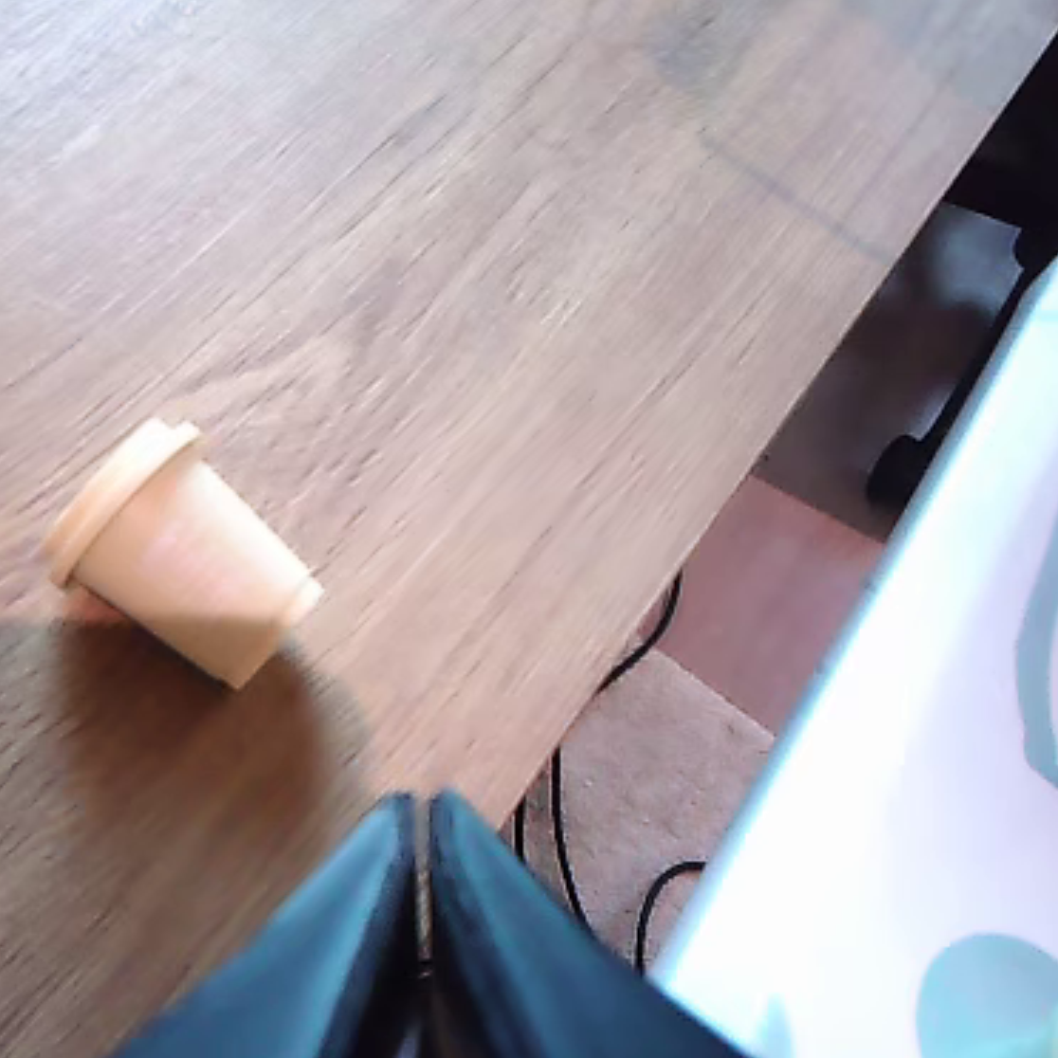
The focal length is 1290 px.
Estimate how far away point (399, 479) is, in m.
0.269
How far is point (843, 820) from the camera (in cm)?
25.6
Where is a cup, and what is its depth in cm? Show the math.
Location: (152, 536)
Endpoints: (91, 475), (281, 638)
Apparent span = sqrt((281 - 91)**2 + (638 - 475)**2) = 250 px
True span ~ 4.3 cm
Distance = focal length * true span / apparent span = 1290 * 4.3 / 250 = 22.2 cm
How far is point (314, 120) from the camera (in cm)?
31.2
